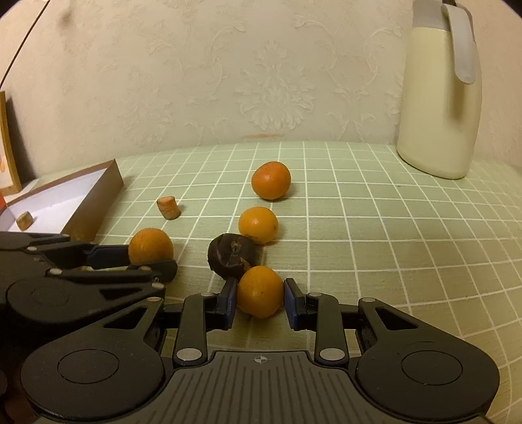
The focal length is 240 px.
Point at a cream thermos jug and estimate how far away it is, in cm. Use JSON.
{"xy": [441, 102], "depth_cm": 22.0}
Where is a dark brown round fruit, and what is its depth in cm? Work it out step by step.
Position in the image: (232, 253)
Edge pixels: (207, 256), (257, 256)
Size in the image = 257 - 207 = 50 px
Real size ~ 3.7 cm
Depth = focal length * real size / size in the image = 240 * 3.7 / 50 = 17.8 cm
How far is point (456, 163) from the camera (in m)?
0.257
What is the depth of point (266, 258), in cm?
20.2
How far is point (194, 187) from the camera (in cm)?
31.1
